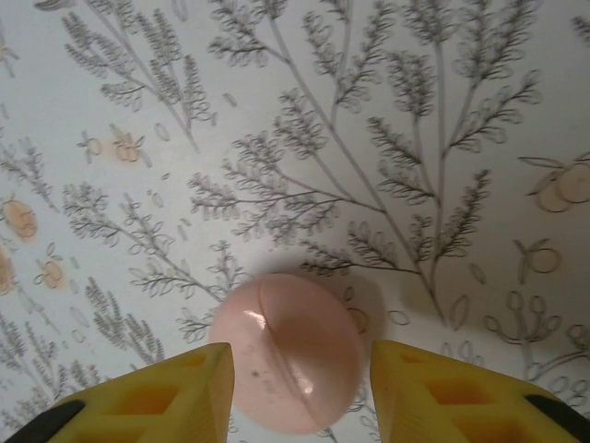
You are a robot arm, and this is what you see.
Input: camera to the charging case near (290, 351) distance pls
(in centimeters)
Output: 10.5 centimeters
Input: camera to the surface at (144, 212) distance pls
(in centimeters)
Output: 12.9 centimeters
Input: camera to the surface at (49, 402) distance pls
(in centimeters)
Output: 18.6 centimeters
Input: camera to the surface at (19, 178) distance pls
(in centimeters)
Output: 14.5 centimeters
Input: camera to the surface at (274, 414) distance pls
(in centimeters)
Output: 11.2 centimeters
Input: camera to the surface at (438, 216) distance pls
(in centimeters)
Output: 9.7 centimeters
